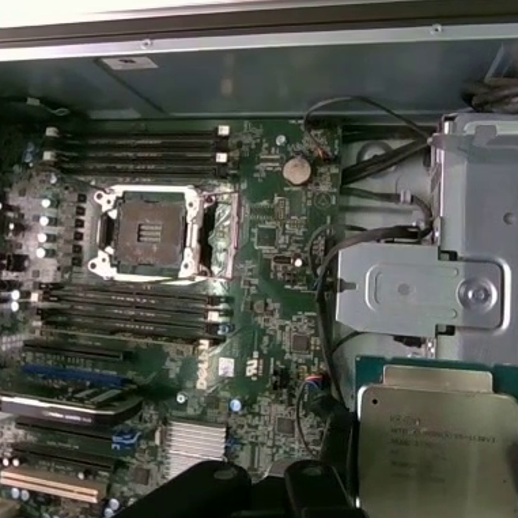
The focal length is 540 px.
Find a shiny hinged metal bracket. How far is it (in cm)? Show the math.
Position in the image: (397, 287)
Endpoints: (340, 288), (501, 293)
Size in pixels = sqrt((501 - 340)^2 + (293 - 288)^2) = 161 px
Actual size ≈ 8.0 cm
Depth = focal length * actual size / size in pixels = 540 * 8.0 / 161 = 26.8 cm
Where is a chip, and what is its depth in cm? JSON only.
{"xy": [301, 344], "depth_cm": 37.0}
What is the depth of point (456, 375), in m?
0.137
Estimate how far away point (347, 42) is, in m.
0.241
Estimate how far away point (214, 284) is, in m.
0.389
